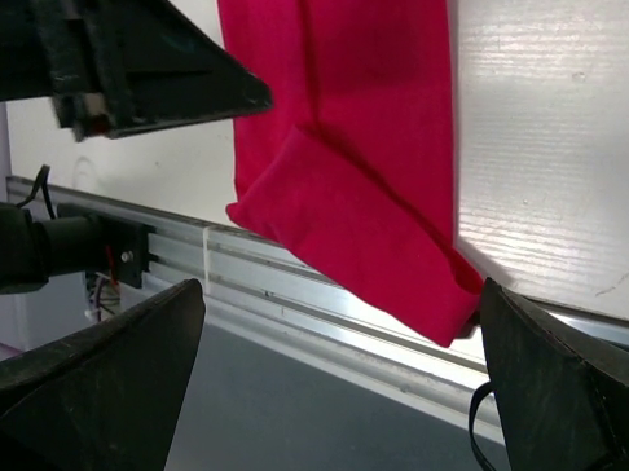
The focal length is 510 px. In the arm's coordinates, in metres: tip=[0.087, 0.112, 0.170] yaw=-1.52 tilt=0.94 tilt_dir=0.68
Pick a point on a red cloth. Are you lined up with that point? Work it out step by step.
Red cloth: at (334, 9)
Going straight down, the gripper lands at: (544, 225)
Error right in the picture ≈ -0.143 m
Error up in the picture ≈ 0.132 m
Picture right, in the arm's axes = (cos(yaw), sin(yaw)) = (cos(-1.52), sin(-1.52)) = (0.051, -0.999)
Picture up, in the arm's axes = (-sin(yaw), cos(yaw)) = (0.999, 0.051)
Move = error right × picture right + error up × picture up = -0.143 × (0.051, -0.999) + 0.132 × (0.999, 0.051) = (0.125, 0.150) m
Target = tip + move = (0.087, 0.112) + (0.125, 0.150) = (0.212, 0.262) m
Distance to move = √(0.125² + 0.150²) = 0.195 m
Lined up (within 0.02 m)? 0.195 ≥ 0.02, so no
